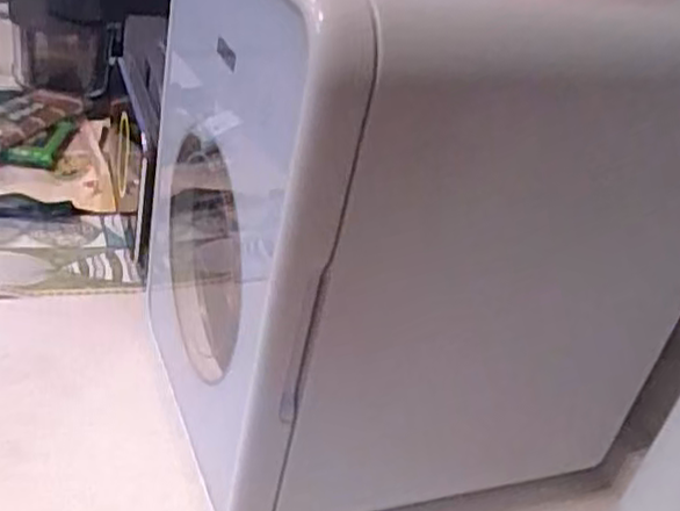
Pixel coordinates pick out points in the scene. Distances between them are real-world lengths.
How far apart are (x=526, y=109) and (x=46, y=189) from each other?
0.65m

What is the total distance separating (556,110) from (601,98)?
0.091ft

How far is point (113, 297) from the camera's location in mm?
832

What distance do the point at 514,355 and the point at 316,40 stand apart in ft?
1.05

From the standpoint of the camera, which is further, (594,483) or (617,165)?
(594,483)

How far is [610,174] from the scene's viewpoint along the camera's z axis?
0.54 m

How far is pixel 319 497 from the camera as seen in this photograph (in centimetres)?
60.3

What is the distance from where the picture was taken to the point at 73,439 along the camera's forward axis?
0.66m

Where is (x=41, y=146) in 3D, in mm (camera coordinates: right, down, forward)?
(-380, -138, 997)

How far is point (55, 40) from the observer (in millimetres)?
1153

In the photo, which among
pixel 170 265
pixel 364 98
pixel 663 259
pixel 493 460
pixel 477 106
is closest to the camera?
pixel 364 98

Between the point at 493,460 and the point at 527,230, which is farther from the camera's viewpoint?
the point at 493,460

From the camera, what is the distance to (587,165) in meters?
0.53

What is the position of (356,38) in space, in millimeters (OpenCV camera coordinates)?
(7, -105, 397)

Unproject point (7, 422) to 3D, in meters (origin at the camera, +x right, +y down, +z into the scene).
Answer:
(-0.284, 0.143, 0.663)

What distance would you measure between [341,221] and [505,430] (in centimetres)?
28.6

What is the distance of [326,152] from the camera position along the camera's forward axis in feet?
1.43

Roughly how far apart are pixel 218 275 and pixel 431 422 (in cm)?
35.5

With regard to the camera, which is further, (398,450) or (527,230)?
(398,450)

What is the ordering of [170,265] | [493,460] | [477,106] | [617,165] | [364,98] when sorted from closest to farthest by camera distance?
[364,98] → [477,106] → [617,165] → [493,460] → [170,265]

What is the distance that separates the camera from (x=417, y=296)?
1.890 feet

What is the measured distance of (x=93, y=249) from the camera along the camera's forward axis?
35.50 inches

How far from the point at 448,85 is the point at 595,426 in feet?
1.12
